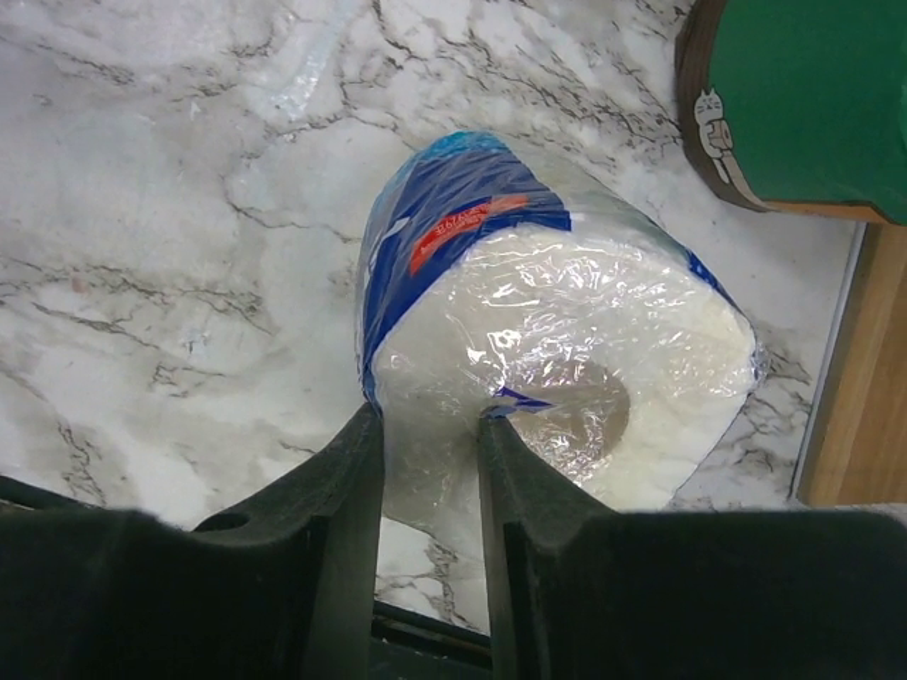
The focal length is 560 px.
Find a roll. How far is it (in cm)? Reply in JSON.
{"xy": [520, 293], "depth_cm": 12.6}
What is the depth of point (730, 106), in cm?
21.2
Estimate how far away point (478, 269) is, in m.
0.12
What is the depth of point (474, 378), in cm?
13.2
